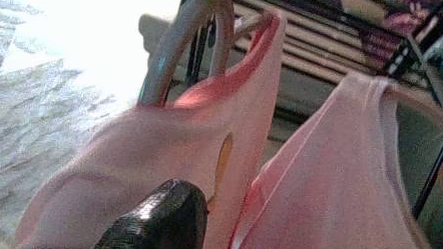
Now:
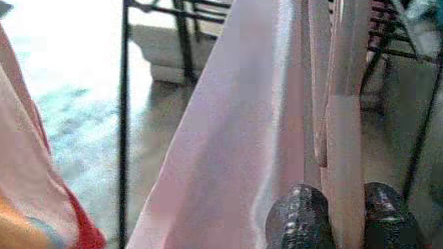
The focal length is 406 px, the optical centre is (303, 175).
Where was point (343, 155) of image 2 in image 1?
moved
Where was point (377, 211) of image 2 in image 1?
on the gripper
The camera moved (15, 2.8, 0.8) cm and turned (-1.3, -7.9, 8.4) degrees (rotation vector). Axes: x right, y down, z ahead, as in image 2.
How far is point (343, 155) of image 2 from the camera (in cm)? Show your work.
Same point in image 1: it moved, so can't triangulate
Depth by eye ≈ 8.0 cm
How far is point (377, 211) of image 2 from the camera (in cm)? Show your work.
Same point in image 1: it moves with the camera, so can't triangulate
Depth by eye ≈ 7.6 cm
